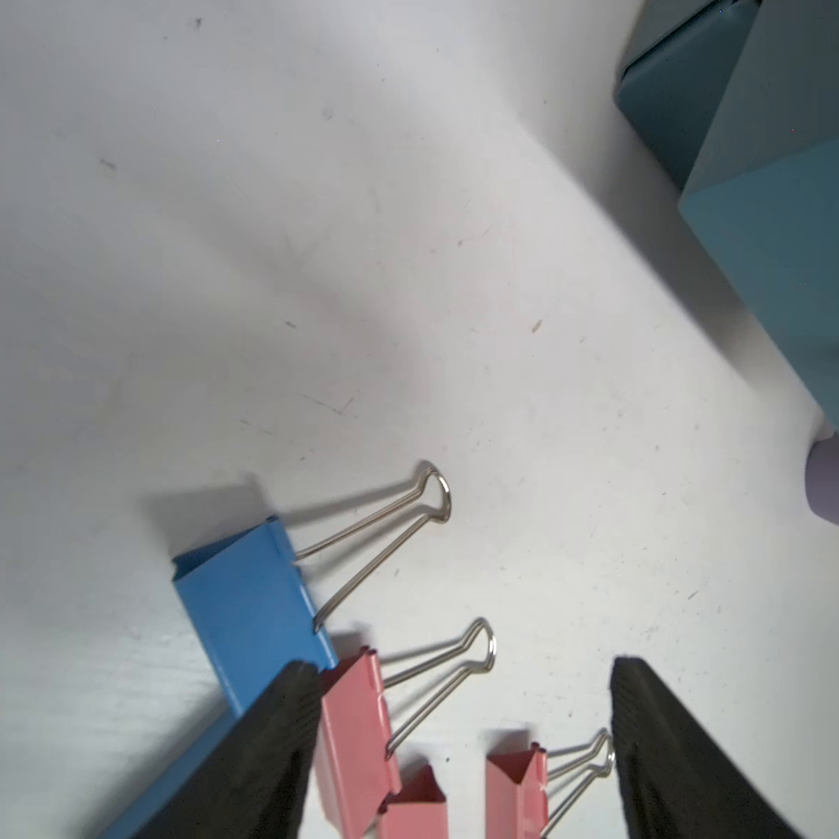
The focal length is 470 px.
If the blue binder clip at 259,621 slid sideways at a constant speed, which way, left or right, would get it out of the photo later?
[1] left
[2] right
2

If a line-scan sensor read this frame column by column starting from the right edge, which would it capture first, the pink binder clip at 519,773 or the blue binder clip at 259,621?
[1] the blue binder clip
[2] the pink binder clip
2

